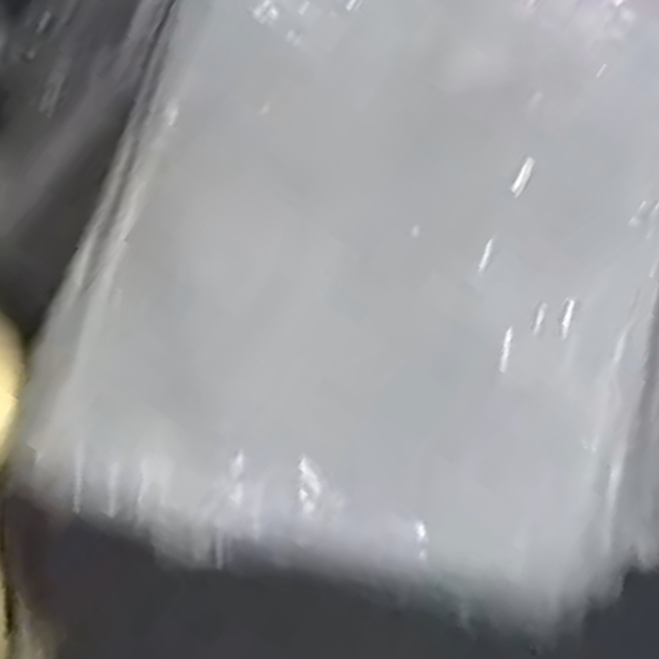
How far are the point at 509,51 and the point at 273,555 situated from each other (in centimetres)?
32.1

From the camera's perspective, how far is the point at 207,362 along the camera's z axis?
2.100ft

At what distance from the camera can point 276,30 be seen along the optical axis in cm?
67.4

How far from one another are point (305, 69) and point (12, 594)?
33.0 cm

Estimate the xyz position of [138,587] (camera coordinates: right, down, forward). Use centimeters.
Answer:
(-9.6, 13.0, 60.4)

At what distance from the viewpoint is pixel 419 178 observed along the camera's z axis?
671 millimetres

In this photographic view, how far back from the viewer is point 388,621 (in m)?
0.622

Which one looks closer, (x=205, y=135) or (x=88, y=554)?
(x=88, y=554)

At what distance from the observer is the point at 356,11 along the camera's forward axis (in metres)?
0.670

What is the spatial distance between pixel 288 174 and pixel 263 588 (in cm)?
23.5

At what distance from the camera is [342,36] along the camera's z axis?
2.203 ft

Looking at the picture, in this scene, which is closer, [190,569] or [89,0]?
[190,569]

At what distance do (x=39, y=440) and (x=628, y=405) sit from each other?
0.307 metres

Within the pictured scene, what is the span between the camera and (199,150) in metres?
0.671

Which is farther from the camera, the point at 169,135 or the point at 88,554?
the point at 169,135

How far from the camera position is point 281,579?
612 millimetres

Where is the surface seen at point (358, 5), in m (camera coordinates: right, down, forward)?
(0.017, -0.194, 0.670)

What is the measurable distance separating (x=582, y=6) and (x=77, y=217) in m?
0.321

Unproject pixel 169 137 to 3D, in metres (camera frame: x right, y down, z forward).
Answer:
(-0.093, -0.114, 0.674)

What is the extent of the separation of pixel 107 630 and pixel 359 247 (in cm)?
24.7

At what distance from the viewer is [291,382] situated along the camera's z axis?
64.1 cm
